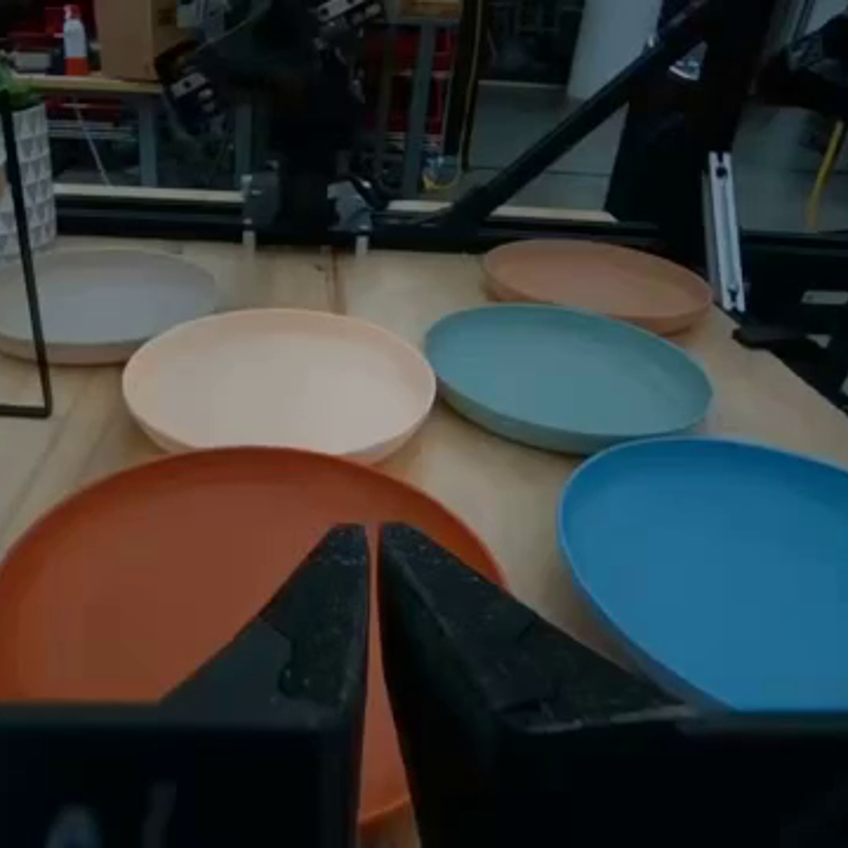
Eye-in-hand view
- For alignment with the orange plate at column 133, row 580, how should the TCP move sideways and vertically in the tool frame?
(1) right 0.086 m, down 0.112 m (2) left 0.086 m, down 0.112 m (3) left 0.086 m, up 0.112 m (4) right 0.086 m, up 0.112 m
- 2
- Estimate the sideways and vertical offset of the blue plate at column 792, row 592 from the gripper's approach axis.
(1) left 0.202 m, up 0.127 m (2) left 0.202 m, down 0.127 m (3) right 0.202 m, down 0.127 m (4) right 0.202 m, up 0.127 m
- 3
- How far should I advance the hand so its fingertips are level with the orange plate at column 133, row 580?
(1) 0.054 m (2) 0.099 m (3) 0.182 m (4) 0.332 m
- 3
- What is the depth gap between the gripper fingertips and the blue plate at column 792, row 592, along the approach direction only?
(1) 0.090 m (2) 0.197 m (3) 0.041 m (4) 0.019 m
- 2
